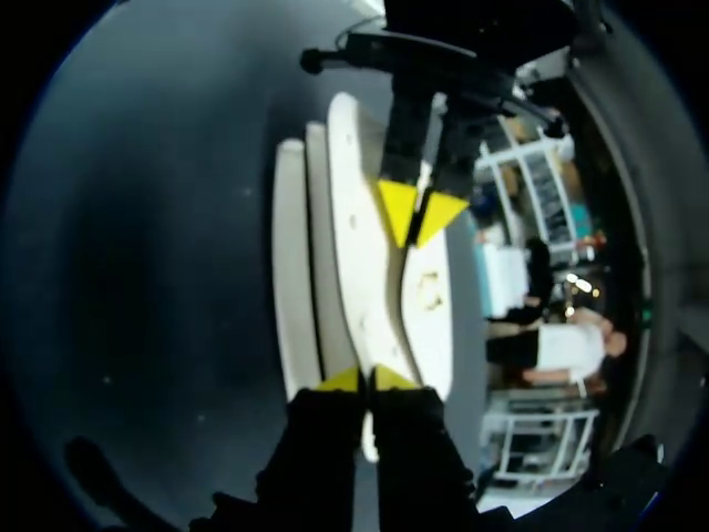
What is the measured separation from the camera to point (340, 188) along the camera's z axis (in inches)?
4.20

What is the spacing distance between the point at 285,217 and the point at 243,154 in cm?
5.5

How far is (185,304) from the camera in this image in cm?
9.2

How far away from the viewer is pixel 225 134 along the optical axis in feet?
0.375

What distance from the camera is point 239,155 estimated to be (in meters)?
0.123

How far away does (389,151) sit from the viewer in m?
0.107

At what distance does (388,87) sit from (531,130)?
2944mm

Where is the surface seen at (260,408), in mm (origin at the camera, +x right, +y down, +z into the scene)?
(-60, 77, 111)

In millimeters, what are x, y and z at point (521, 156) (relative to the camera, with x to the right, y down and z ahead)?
(1804, -1368, 2029)

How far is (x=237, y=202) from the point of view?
0.121 metres

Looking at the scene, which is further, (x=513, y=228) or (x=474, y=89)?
(x=513, y=228)

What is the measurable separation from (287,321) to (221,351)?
0.143 feet

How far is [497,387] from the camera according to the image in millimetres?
2798

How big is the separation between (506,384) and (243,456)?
3.728 m

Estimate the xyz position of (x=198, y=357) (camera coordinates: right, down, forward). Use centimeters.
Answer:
(-8.4, 4.1, 9.2)

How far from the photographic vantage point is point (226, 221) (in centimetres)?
11.5

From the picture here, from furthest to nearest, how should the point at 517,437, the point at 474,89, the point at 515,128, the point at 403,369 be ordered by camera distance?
the point at 517,437
the point at 515,128
the point at 403,369
the point at 474,89

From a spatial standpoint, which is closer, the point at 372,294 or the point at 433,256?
the point at 372,294

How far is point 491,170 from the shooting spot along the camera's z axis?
98.05 inches

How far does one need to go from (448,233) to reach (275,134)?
0.301 m

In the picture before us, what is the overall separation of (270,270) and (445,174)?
11.3 centimetres

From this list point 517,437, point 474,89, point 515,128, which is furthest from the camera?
point 517,437
